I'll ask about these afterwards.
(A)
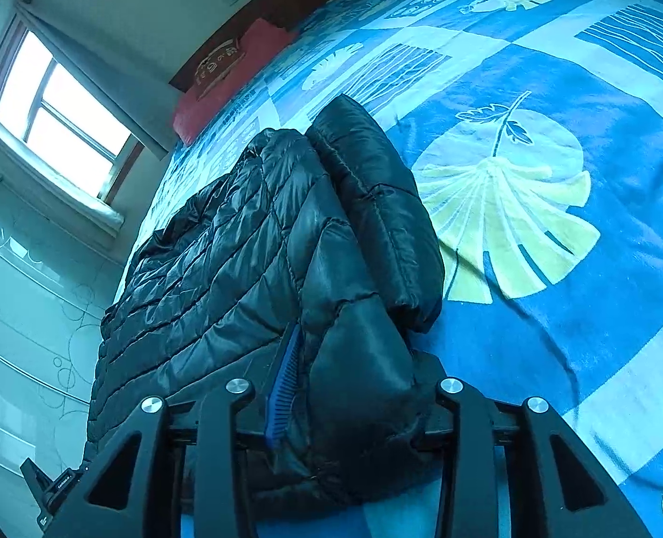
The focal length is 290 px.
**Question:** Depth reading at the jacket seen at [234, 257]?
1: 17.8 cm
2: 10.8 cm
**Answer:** 1

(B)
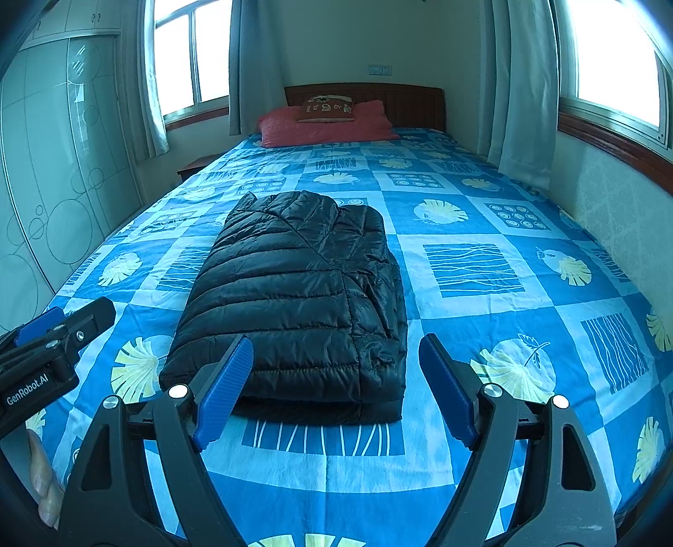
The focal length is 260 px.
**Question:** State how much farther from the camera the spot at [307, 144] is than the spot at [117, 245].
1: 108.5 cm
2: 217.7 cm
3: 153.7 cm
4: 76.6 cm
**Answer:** 4

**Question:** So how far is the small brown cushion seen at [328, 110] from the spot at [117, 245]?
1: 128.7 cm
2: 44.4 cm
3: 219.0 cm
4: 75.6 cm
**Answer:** 1

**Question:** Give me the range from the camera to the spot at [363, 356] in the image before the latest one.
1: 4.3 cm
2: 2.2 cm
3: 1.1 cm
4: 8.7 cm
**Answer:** 4

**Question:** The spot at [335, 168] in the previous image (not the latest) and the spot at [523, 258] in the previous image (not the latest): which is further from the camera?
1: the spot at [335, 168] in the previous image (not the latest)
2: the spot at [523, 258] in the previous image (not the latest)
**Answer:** 1

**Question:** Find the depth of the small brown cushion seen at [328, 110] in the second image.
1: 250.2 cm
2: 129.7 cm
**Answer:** 2

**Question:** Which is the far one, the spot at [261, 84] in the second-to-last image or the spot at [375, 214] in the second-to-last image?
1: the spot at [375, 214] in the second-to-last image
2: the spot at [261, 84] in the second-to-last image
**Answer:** 2

